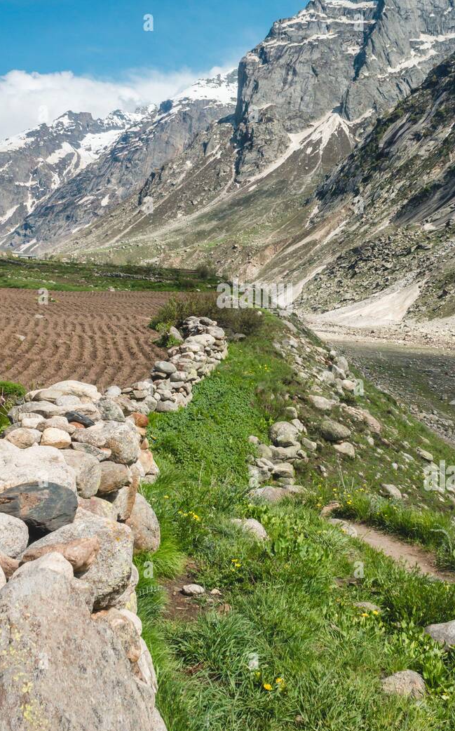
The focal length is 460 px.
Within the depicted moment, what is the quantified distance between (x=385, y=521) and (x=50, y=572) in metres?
7.07

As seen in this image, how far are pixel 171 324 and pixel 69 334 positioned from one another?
472 centimetres

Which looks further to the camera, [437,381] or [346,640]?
[437,381]

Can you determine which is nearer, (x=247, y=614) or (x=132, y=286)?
(x=247, y=614)

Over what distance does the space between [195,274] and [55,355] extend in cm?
6208

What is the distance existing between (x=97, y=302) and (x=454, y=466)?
27.4 metres

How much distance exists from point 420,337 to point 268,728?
1725 inches

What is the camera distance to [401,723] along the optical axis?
13.3ft

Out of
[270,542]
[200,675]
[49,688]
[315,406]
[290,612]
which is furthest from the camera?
[315,406]

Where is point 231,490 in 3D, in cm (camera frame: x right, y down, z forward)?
(8, 226, 871)

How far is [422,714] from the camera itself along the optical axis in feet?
13.7

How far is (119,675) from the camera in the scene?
11.1 ft

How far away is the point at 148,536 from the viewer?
20.2ft

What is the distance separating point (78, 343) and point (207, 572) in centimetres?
1377

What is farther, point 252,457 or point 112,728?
point 252,457

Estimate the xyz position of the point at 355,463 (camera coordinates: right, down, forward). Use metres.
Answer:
(3.42, 2.58, 12.40)

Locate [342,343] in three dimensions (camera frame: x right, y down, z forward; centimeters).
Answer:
(1087, -213, 4318)

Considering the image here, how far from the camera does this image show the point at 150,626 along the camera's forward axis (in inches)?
189

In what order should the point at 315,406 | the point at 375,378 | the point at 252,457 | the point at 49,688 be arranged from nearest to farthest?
1. the point at 49,688
2. the point at 252,457
3. the point at 315,406
4. the point at 375,378

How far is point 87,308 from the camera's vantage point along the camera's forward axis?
30.3m

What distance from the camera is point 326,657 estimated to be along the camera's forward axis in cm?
477

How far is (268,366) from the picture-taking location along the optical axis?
15.2 meters

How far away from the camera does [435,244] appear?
63.4 metres
